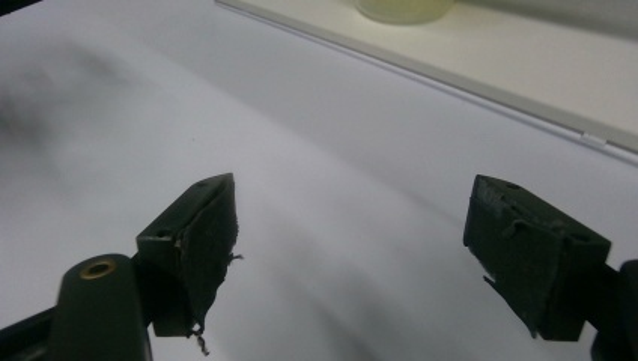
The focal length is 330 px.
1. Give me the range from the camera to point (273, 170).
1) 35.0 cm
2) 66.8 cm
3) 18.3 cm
3
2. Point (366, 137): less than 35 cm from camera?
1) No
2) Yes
2
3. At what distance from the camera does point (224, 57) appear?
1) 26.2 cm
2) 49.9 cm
1
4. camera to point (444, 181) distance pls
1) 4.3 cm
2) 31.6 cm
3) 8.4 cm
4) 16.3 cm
4
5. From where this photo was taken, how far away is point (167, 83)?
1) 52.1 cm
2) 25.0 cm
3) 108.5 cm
2
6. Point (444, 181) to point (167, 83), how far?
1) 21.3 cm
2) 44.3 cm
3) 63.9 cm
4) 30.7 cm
1
